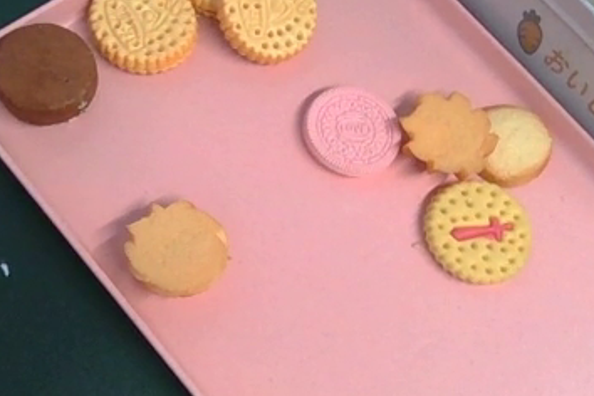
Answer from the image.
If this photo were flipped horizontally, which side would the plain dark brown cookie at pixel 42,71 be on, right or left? right
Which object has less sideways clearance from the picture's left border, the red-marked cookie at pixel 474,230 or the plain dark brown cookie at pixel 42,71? the plain dark brown cookie
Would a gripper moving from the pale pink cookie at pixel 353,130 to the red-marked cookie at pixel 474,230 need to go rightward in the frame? yes
